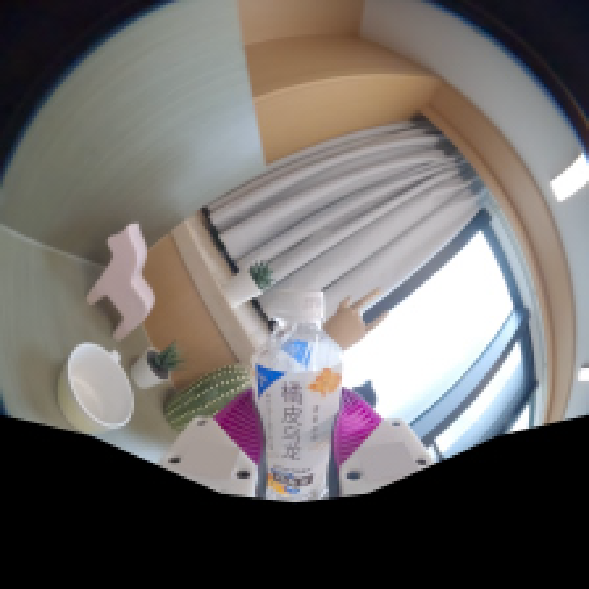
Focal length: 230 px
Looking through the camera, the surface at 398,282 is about 78.8 cm away.
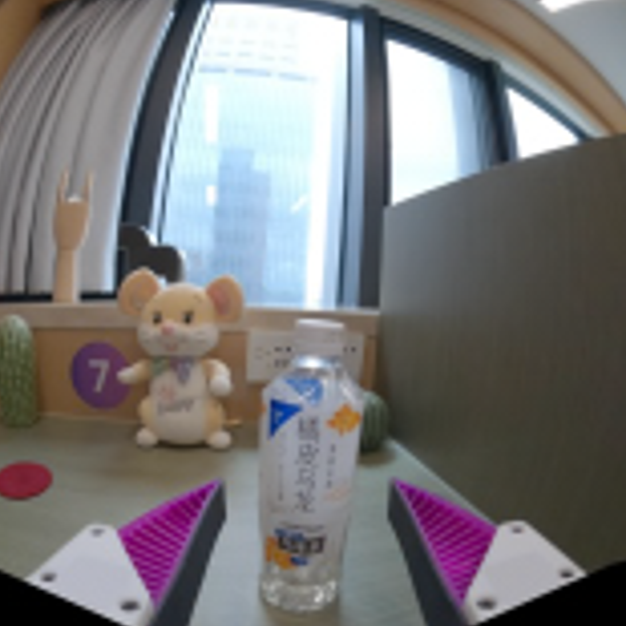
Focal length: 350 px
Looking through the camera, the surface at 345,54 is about 127.3 cm away.
